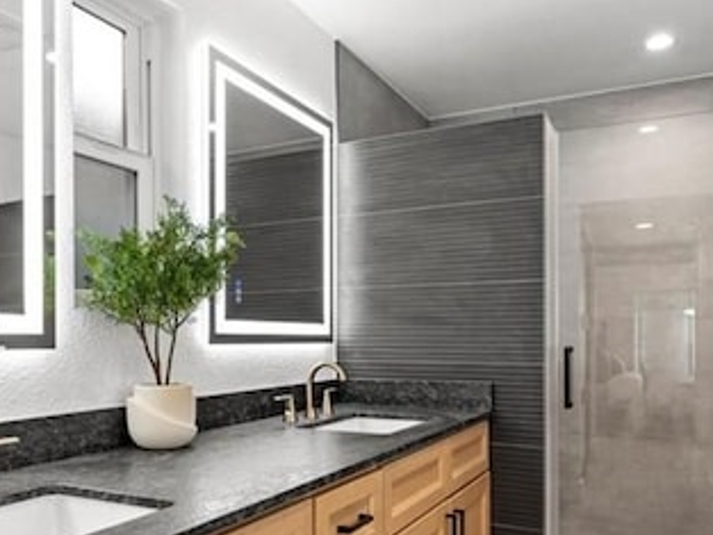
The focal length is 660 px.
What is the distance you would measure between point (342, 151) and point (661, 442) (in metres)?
1.92

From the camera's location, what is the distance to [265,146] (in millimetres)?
2405

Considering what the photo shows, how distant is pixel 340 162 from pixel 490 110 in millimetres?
1307

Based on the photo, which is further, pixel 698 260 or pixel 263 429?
pixel 698 260

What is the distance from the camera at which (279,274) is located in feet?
8.00

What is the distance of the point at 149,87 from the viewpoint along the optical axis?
2011 mm

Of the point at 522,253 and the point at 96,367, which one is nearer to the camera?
the point at 96,367

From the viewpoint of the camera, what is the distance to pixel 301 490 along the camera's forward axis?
1196 millimetres

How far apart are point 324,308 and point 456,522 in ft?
3.38

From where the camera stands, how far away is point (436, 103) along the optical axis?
145 inches

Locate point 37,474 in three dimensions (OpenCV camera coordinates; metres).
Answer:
(-0.65, 0.43, 1.33)

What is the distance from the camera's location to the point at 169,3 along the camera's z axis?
2.01 meters

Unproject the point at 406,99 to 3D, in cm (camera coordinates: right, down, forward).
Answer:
(27, -87, 360)

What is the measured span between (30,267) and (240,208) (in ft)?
2.77

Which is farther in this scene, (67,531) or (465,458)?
(465,458)

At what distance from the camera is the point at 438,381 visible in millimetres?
2500

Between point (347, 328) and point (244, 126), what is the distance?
0.90 m

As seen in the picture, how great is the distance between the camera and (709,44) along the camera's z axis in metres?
2.92

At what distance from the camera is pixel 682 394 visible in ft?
9.46

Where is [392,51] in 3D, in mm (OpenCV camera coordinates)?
(166, -944, 3051)

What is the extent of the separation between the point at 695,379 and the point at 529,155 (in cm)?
133

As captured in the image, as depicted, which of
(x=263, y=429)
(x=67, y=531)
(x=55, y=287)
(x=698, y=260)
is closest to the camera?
(x=67, y=531)

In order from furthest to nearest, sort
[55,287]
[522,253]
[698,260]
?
[698,260] > [522,253] > [55,287]
